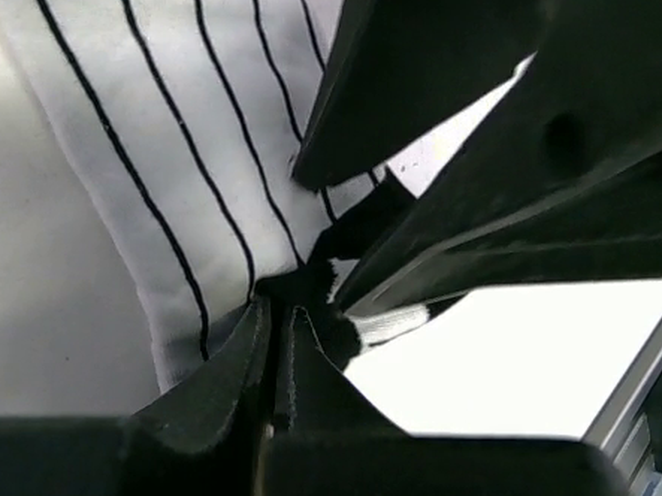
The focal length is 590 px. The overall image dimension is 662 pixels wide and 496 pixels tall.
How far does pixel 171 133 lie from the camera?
133mm

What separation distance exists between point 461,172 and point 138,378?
0.297 ft

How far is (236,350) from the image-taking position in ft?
0.35

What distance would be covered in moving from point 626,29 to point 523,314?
209 mm

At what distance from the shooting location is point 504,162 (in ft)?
0.25

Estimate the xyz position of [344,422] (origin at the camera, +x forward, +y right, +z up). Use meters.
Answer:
(0.078, 0.002, -0.023)

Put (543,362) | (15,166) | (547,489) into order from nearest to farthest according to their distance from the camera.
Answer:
(547,489), (15,166), (543,362)

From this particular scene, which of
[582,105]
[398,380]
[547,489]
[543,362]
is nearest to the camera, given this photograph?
[547,489]

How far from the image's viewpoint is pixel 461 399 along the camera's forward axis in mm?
222

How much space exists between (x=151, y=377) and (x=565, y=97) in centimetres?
11.1

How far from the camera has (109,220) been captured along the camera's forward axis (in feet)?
0.42

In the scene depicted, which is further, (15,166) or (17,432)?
(15,166)

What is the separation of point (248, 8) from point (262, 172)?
0.04 metres

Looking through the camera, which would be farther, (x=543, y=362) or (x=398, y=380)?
(x=543, y=362)

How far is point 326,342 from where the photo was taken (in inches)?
5.96

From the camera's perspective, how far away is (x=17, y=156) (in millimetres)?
115

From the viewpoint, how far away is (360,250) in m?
0.16

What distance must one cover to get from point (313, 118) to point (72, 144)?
2.09 inches

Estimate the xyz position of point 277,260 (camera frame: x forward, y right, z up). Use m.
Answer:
(0.147, -0.014, -0.003)

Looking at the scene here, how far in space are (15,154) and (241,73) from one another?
5.7 cm

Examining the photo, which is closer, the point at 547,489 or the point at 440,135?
the point at 547,489

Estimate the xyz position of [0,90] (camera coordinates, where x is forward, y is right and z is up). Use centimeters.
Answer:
(11.3, -6.6, 3.1)

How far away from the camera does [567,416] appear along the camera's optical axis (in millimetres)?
280
